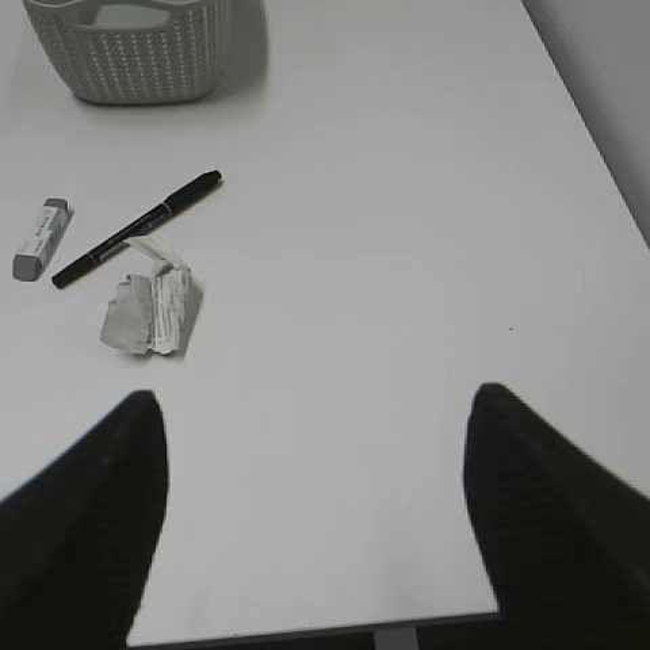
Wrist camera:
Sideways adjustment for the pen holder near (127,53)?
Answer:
left 131 mm
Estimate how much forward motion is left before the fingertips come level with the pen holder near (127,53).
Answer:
415 mm
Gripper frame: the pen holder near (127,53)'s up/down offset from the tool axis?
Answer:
up 36 mm
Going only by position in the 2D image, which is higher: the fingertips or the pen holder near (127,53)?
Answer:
the pen holder near (127,53)
